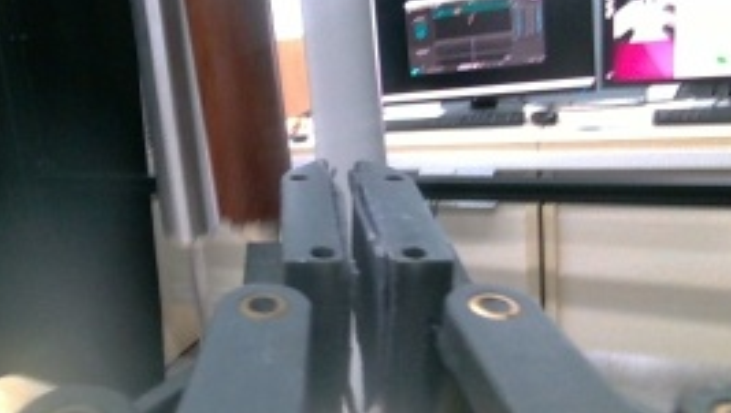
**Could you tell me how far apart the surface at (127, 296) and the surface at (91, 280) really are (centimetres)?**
11.2 centimetres.

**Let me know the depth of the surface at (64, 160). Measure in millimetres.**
1392 millimetres.

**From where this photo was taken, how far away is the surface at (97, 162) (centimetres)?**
136.0 centimetres.

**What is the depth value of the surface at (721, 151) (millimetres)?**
1202 millimetres.

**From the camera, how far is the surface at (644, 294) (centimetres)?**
135.7 centimetres.

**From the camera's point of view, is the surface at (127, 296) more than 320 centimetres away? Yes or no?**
No.

